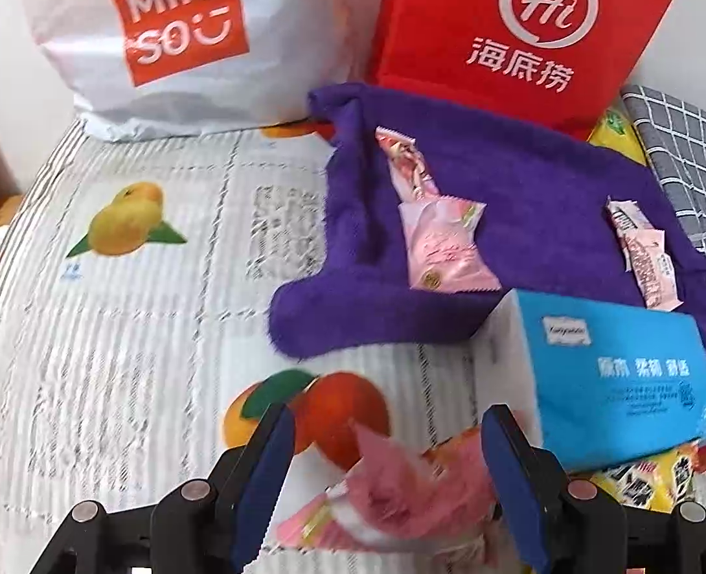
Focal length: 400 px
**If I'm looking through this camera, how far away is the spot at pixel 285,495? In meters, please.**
About 0.163 meters.

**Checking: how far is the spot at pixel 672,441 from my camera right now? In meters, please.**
The camera is 0.141 meters from the spot at pixel 672,441.

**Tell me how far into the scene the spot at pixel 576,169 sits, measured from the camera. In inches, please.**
13.3 inches.

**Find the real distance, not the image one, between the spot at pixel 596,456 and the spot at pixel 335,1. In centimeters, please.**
About 32.4 centimeters apart.

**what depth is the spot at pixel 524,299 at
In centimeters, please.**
17.4 centimeters or so.

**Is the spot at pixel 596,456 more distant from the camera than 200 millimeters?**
Nope.

